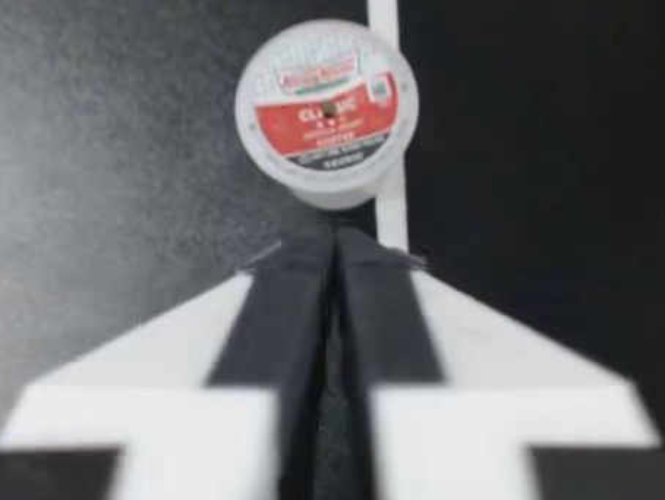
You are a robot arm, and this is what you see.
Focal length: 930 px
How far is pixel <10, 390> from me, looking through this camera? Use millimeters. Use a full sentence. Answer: The camera sees pixel <10, 390> at a depth of 279mm.
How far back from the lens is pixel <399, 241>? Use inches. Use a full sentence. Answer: The camera sees pixel <399, 241> at a depth of 11.1in.
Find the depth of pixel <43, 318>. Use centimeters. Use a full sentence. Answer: The range from the camera to pixel <43, 318> is 28.4cm.
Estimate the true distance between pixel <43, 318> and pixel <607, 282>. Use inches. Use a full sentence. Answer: Measured in 3D, the distance from pixel <43, 318> to pixel <607, 282> is 6.7in.
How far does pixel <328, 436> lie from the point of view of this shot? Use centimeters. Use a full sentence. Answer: In this image, the depth of pixel <328, 436> is roughly 26.8cm.
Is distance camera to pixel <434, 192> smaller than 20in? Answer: yes
